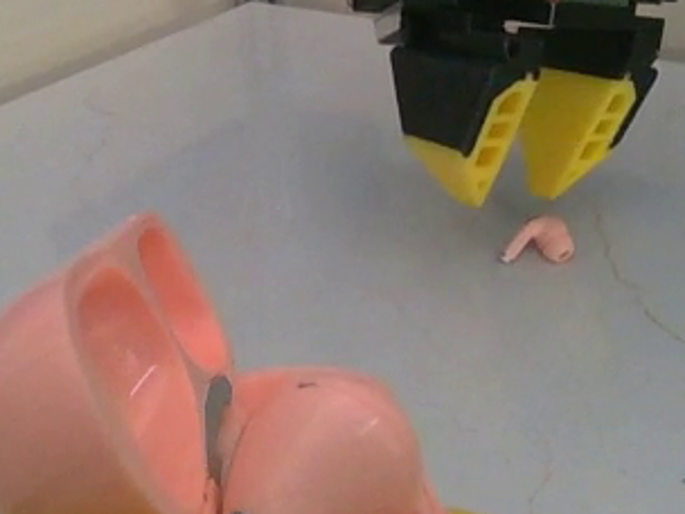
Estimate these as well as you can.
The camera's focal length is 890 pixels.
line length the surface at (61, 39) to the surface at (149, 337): 0.628 m
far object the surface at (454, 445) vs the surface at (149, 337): the surface at (454, 445)
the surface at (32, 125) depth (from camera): 0.546 m
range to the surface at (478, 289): 0.372 m
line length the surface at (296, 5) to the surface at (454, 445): 0.598 m
